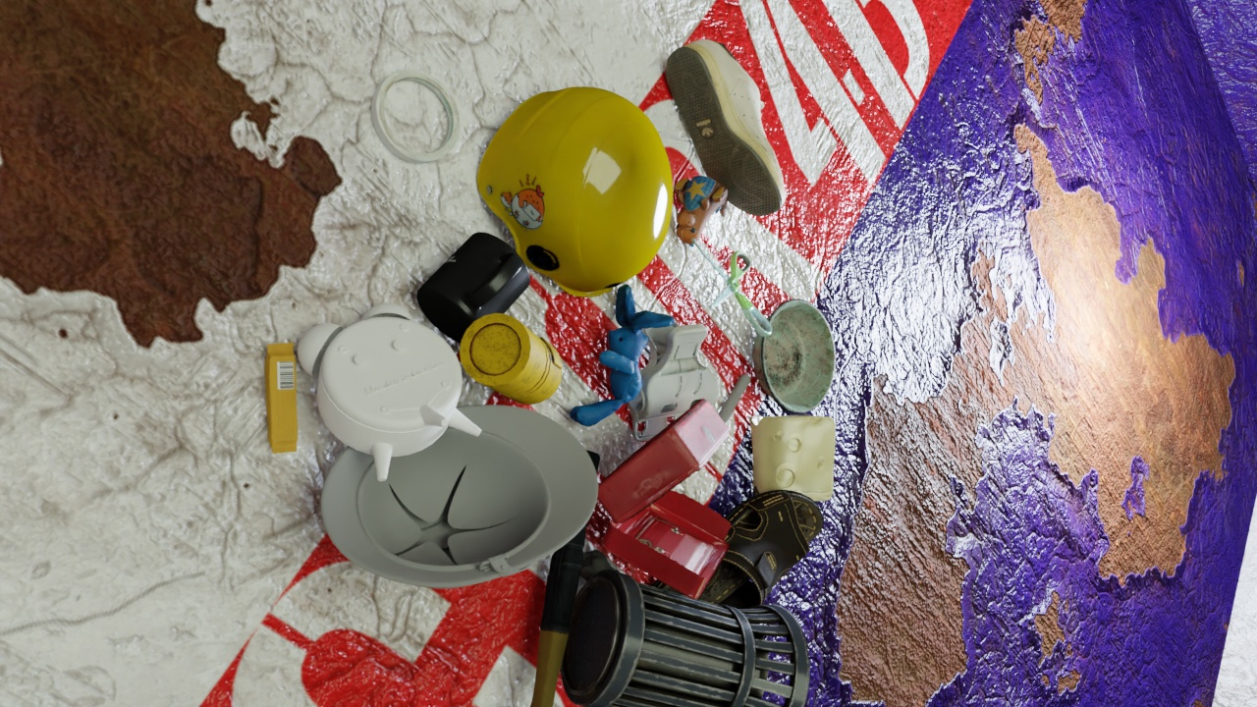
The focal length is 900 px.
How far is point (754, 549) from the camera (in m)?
1.07
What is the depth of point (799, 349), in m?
1.23
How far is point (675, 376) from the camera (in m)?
1.07
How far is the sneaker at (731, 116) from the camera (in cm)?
117.1
